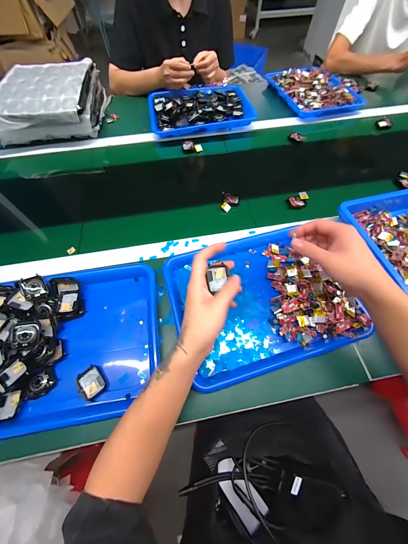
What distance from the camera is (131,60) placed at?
30.19 inches

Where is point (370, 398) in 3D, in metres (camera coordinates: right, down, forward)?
(0.737, 0.562, 0.914)

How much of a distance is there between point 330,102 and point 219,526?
42.67 inches

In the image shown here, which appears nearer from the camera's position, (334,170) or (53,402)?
(53,402)

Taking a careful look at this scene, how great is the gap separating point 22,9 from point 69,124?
1.204 meters

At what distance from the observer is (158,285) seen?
422mm

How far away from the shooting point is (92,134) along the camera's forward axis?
0.645 m

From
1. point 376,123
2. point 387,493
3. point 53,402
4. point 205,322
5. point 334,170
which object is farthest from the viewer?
point 334,170

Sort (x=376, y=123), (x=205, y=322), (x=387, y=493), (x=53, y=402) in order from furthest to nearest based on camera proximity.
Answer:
(x=387, y=493) → (x=376, y=123) → (x=53, y=402) → (x=205, y=322)

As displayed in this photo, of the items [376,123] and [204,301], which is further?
[376,123]

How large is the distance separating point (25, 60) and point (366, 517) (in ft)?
7.911

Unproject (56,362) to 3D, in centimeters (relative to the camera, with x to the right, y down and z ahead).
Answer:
(-24.5, 14.9, 34.2)

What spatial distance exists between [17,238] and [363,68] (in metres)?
1.488

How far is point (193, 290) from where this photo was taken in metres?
0.270

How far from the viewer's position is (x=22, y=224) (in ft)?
2.663

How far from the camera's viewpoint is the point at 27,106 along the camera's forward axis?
558 millimetres

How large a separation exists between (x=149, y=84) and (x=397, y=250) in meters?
0.896

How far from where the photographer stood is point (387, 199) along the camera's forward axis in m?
0.492

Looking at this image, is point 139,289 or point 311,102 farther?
point 311,102

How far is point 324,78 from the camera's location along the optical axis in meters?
0.755

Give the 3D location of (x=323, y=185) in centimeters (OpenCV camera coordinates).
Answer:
(76.1, -55.0, 131.4)

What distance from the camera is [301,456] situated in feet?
1.173

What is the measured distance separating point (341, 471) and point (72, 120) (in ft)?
3.428
